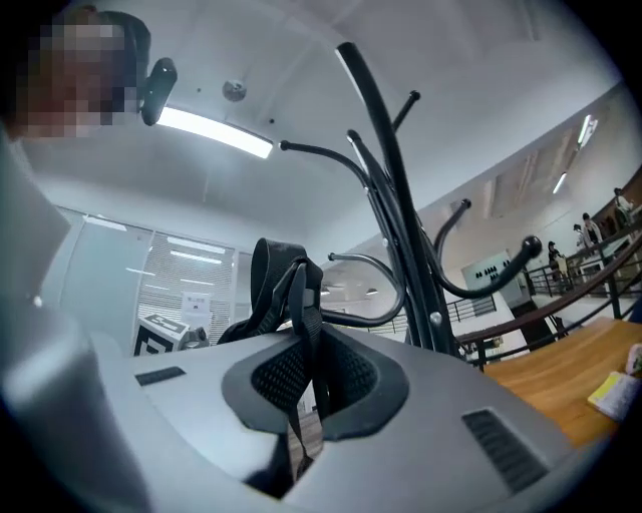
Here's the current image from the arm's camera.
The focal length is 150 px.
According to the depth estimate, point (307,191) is 8.4 feet from the camera.
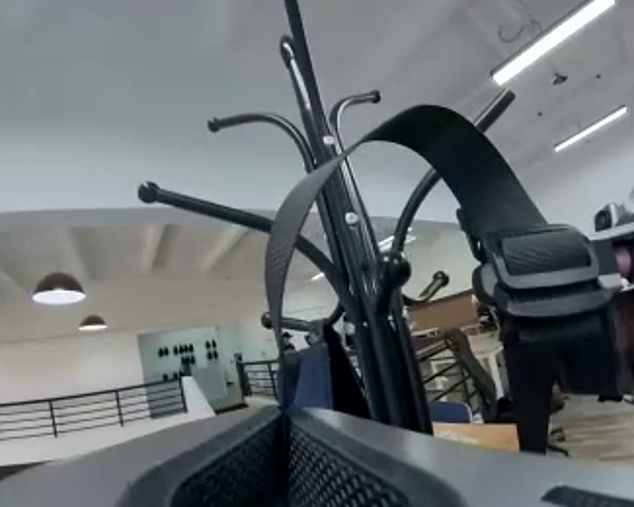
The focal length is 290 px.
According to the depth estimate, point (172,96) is 5.6 feet from the camera.
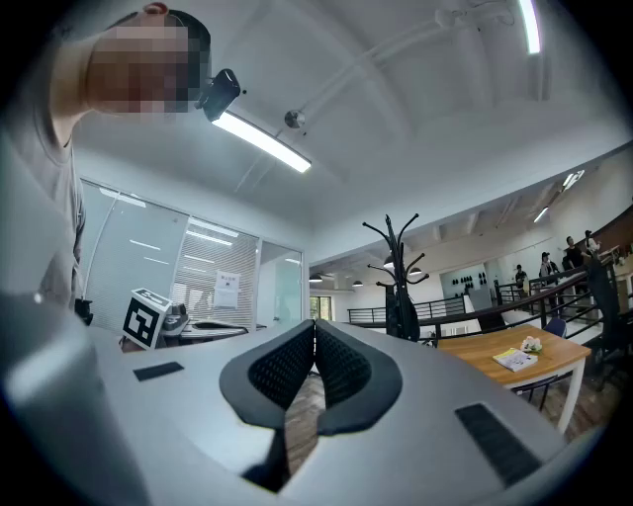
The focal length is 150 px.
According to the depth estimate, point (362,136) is 6.6 feet from the camera.
